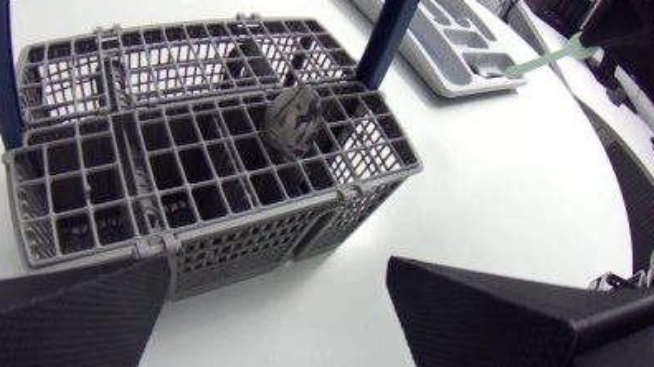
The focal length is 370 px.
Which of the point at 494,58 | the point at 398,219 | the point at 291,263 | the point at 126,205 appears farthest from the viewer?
the point at 494,58

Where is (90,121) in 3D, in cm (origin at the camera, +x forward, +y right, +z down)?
(15.0, -11.1, -2.9)

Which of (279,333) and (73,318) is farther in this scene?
(279,333)

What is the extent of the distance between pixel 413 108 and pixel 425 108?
0.82 inches

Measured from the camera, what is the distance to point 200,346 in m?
0.23

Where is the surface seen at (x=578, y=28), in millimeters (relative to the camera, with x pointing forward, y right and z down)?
(1110, 990, -567)

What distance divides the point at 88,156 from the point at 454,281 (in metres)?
0.16

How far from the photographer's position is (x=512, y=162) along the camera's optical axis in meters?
0.49

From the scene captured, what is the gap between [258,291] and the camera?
26.4cm

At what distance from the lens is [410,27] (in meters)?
0.57

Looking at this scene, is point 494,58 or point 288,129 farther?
point 494,58

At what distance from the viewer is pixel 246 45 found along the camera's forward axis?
23.3 cm

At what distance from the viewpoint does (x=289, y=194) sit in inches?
7.52

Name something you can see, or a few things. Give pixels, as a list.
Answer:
- cutlery basket (194,149)

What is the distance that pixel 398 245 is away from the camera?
13.19 inches

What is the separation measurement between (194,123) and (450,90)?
1.245ft

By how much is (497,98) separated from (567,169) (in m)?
0.18

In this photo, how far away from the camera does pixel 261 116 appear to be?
0.646ft
